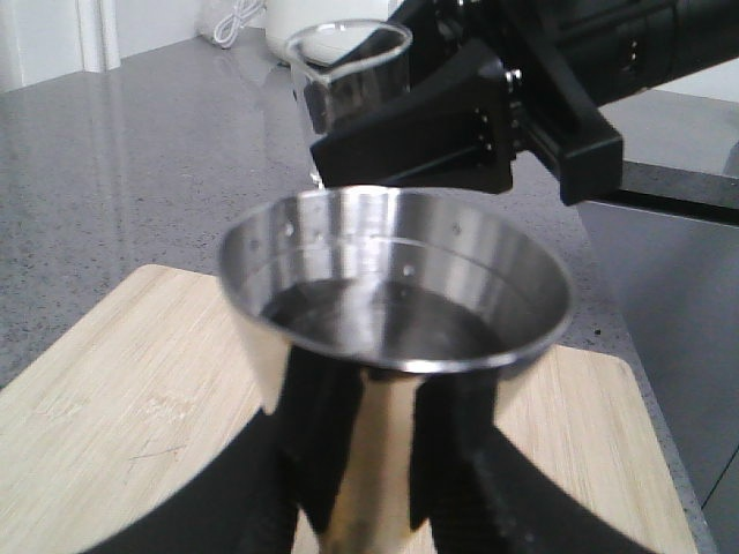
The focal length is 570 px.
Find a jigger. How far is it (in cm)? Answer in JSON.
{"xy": [386, 302], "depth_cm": 10.7}
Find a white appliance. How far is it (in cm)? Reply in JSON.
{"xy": [289, 16], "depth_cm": 90.4}
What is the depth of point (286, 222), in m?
0.09
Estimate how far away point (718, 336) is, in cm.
81.4
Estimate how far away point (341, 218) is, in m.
0.10
